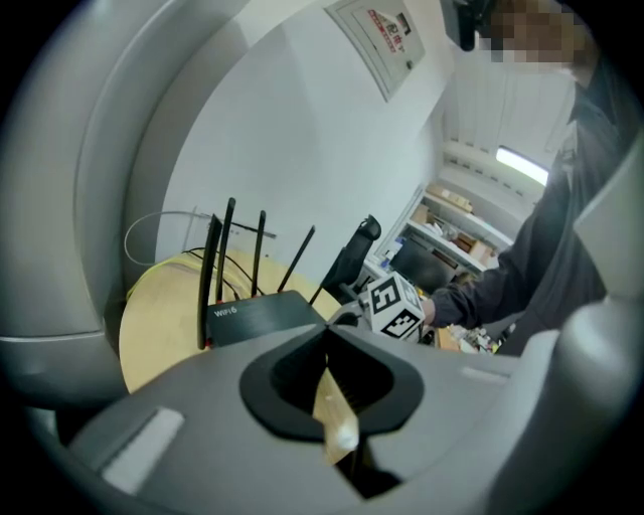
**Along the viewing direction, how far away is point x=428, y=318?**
240 mm

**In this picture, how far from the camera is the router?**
264 mm

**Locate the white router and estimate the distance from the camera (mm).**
I can't spot any white router.

